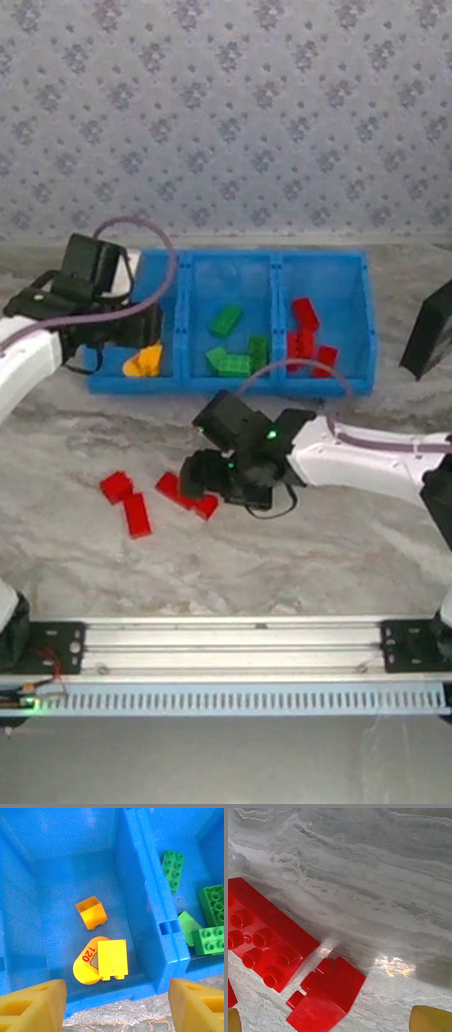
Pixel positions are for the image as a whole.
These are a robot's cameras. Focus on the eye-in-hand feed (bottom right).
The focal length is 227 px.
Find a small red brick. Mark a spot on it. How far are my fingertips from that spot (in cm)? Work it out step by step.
Where the fingertips would meet: pixel (325, 1018), depth ≈ 9.3 cm
Small red brick: pixel (325, 999), depth ≈ 9.9 cm
Ahead = object depth − fingertip depth = 9.9 − 9.3 = 0.6 cm
Right of the fingertips ≈ 0.0 cm
Down from the fingertips ≈ -0.6 cm
Straight-line distance = √(ahead² + right² + down²) = √(0.6² + 0.0² + (-0.6)²) = 0.8 cm
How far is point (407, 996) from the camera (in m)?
0.116
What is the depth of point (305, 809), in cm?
10.7
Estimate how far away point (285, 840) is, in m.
0.117
